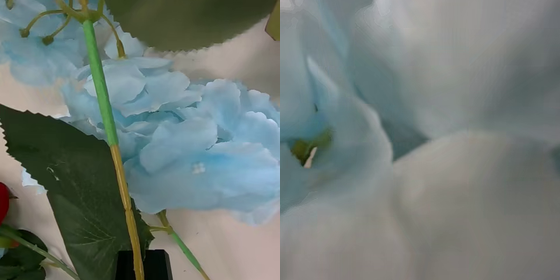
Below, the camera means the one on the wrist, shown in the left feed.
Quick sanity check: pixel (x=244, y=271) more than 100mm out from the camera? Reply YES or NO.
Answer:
YES.
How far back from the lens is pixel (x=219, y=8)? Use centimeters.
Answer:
Pixel (x=219, y=8) sits about 12.7cm away.
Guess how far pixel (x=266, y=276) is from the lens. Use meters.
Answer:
Its depth is about 0.192m.
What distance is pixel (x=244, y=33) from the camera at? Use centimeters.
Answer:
12.9cm or so.
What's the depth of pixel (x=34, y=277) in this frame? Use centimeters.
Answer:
Close to 26.2cm.
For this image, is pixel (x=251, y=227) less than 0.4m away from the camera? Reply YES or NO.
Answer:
YES.
